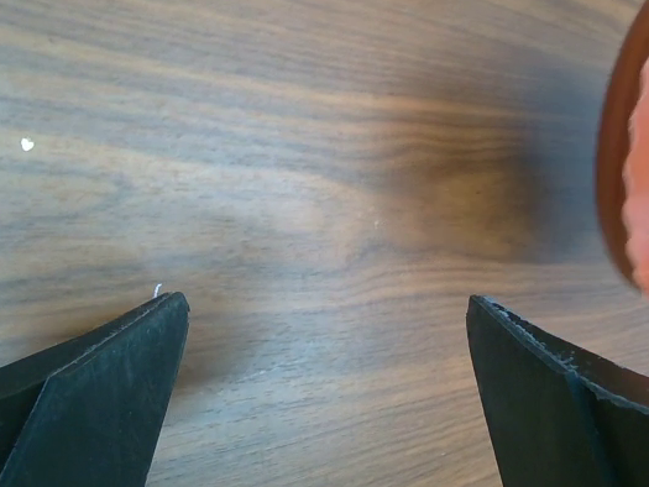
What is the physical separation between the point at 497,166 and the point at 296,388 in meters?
0.165

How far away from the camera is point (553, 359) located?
0.302ft

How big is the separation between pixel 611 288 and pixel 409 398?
0.181 m

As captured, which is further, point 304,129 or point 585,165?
point 585,165

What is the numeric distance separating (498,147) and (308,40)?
126mm

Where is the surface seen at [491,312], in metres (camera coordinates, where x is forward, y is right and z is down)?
(0.126, 0.044, 0.018)

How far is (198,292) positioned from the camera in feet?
0.625

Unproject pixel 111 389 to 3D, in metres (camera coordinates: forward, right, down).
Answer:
(0.105, -0.045, 0.031)

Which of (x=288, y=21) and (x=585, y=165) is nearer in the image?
(x=288, y=21)

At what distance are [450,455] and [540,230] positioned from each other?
140 mm

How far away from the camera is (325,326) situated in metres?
0.216

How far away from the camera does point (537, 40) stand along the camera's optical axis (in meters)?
0.286

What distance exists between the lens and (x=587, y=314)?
12.10 inches

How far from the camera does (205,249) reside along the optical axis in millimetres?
192

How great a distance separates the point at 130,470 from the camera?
4.52 inches

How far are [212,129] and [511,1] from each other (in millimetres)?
203

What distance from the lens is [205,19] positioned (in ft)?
0.630

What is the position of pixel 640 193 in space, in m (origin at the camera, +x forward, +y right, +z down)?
(0.219, 0.151, -0.024)

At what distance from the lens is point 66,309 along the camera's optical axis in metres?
0.170

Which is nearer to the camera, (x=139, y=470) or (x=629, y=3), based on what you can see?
(x=139, y=470)

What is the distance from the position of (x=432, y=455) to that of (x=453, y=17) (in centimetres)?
23.1

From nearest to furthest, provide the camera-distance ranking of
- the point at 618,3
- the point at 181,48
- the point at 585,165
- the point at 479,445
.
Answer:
the point at 181,48 < the point at 479,445 < the point at 585,165 < the point at 618,3

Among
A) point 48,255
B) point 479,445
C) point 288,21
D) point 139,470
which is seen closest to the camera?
point 139,470
